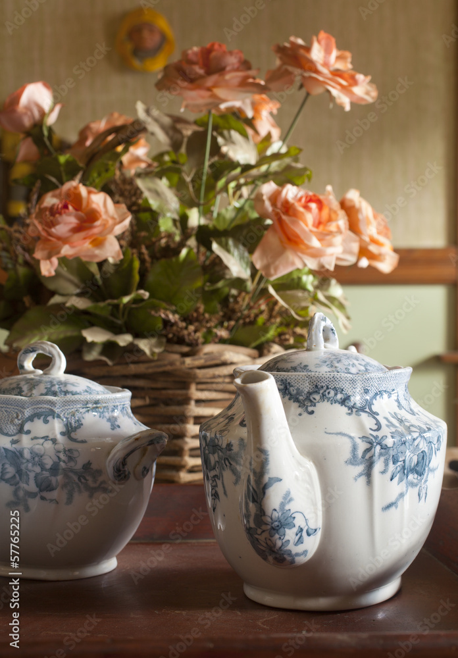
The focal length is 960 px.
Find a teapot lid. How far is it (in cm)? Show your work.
Pixel: (322, 354)
Edge pixels: (264, 363), (388, 368)
Apparent size = √((388 − 264)² + (368 − 363)²) = 124 px
True size ≈ 7.6 cm
Distance from the camera = focal length × true size / apparent size = 960 × 7.6 / 124 = 58.8 cm
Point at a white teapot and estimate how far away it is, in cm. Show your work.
Pixel: (321, 476)
Edge pixels: (316, 608), (329, 321)
Apparent size = √((329 − 316)² + (608 − 321)²) = 287 px
True size ≈ 16.6 cm
Distance from the camera = focal length × true size / apparent size = 960 × 16.6 / 287 = 55.5 cm
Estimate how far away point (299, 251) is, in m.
0.70
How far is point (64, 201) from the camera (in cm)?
70.2
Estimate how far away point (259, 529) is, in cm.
53.2
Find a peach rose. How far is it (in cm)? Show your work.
Pixel: (321, 70)
Edge pixels: (274, 50), (376, 91)
Apparent size = √((376 − 274)² + (91 − 50)²) = 110 px
True size ≈ 8.5 cm
Distance from the camera = focal length × true size / apparent size = 960 × 8.5 / 110 = 74.2 cm
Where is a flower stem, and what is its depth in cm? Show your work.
Pixel: (280, 148)
Edge pixels: (230, 227), (309, 94)
Apparent size = √((309 − 230)² + (227 − 94)²) = 155 px
True size ≈ 13.2 cm
Distance from the camera = focal length × true size / apparent size = 960 × 13.2 / 155 = 81.8 cm
